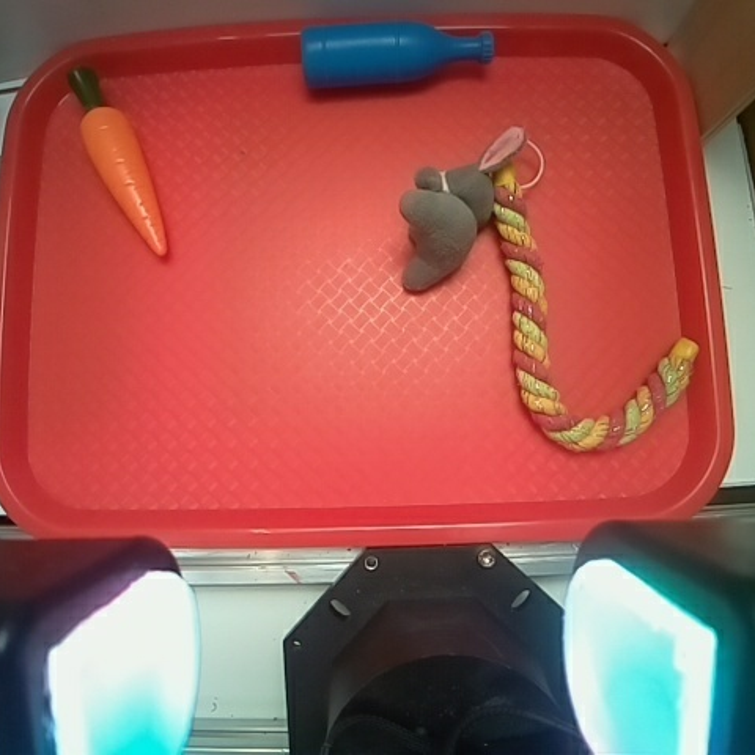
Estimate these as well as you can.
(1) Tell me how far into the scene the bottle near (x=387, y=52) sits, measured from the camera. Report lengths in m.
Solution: 0.284 m
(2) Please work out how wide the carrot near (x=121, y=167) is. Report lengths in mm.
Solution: 27 mm
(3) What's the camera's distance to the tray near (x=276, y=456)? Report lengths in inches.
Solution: 11.3 in
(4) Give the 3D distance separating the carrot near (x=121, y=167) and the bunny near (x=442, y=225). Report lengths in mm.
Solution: 183 mm
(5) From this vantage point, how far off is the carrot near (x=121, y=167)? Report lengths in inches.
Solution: 11.2 in
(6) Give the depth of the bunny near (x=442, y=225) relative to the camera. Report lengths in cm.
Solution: 25.3 cm
